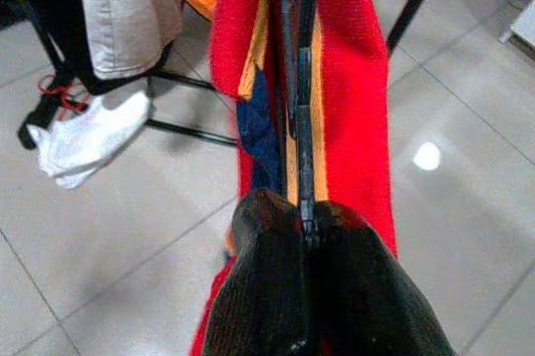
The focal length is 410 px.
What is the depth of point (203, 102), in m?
0.927
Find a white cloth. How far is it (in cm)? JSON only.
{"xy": [82, 138], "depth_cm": 81.5}
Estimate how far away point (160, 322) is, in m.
0.717
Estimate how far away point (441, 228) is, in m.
0.864
